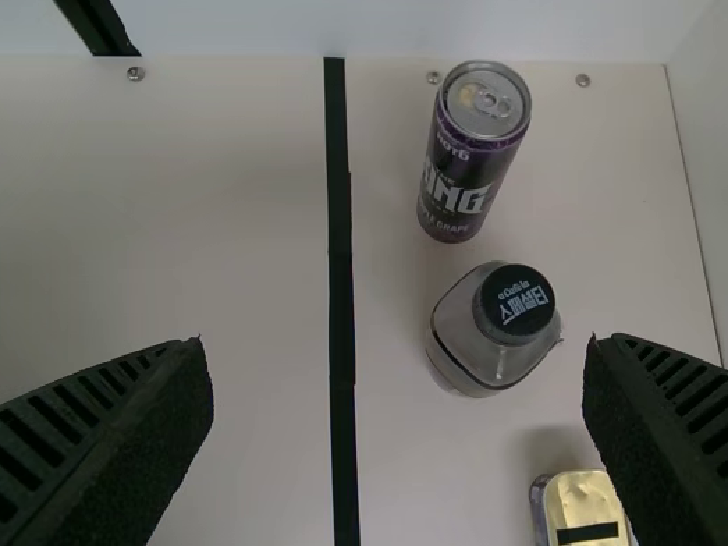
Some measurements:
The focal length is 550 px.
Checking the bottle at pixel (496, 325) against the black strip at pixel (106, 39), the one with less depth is the bottle.
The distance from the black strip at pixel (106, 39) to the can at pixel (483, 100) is 14 inches.
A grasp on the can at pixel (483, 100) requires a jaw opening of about 2 inches.
